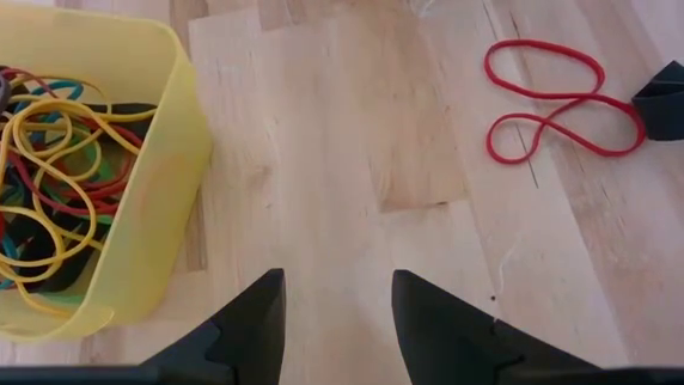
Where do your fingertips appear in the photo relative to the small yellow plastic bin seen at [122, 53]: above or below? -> Below.
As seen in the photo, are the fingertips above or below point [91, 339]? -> Above.
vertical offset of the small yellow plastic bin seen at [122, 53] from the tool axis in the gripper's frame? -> Up by 66 mm.
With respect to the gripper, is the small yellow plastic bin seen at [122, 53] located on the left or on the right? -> Left.
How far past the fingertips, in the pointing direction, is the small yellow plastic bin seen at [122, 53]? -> Approximately 88 mm.
